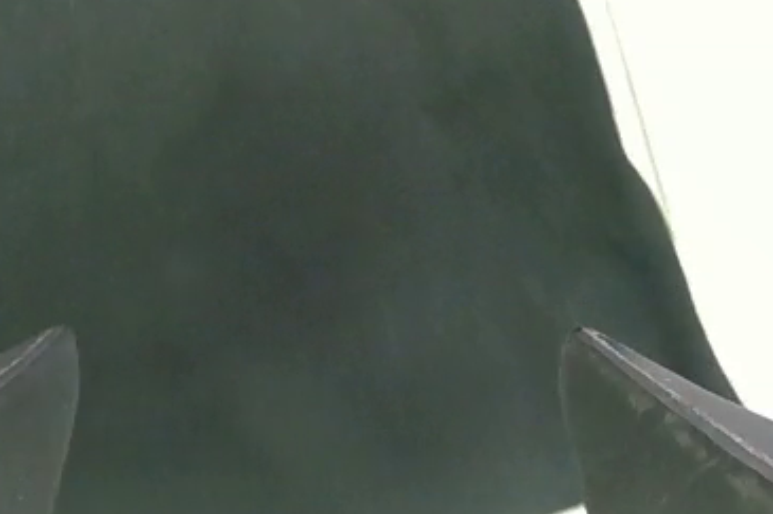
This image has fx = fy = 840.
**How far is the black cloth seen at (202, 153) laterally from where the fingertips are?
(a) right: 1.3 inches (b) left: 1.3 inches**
(b)

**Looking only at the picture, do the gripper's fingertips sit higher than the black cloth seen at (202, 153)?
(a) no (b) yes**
(a)

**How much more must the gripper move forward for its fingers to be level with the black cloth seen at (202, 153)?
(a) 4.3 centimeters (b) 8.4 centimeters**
(b)

